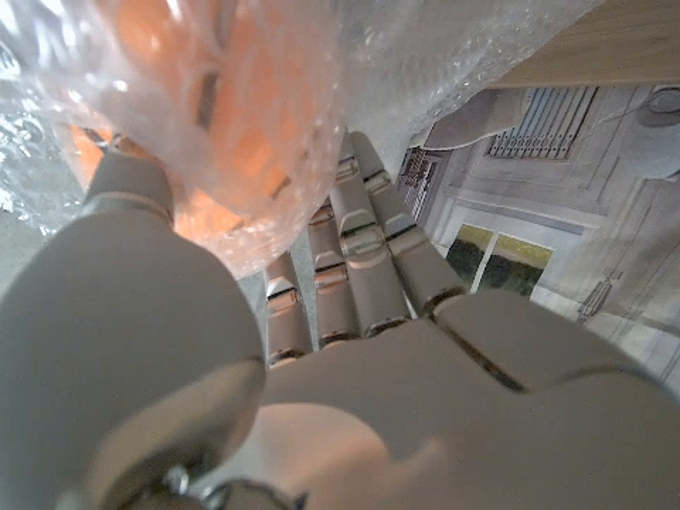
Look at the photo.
> Seen from the camera, which is farther off, the point at (595, 223) or the point at (505, 255)?
The point at (505, 255)
> Seen from the camera, which is farther off, the point at (500, 95) or the point at (560, 235)?
The point at (500, 95)
> Seen from the camera, which is farther off, the point at (598, 102) or the point at (604, 332)?
The point at (598, 102)
> How far away does the point at (551, 298) sit from the point where this was shot in millimeters?
Approx. 503 mm
> What is the distance between the point at (604, 332) and the point at (595, 223), measured point to point in millimeters?
Approx. 141 mm
> Distance of the point at (551, 298) relative to the point at (598, 102) in millimeters?
Approx. 264 mm
